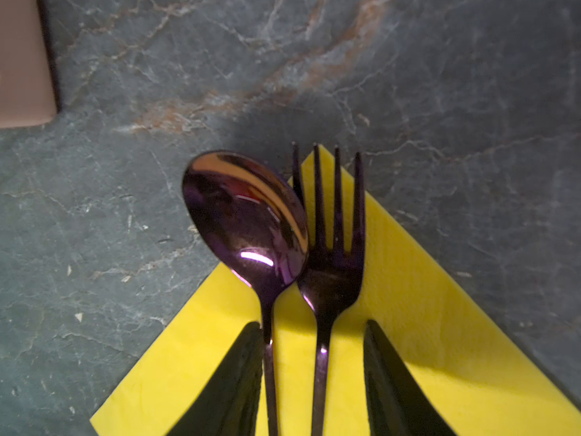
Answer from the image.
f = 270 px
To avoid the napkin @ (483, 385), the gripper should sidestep left.
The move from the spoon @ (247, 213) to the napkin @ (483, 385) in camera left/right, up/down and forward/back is 7.7 centimeters to the right, 5.7 centimeters down and 1.5 centimeters forward.
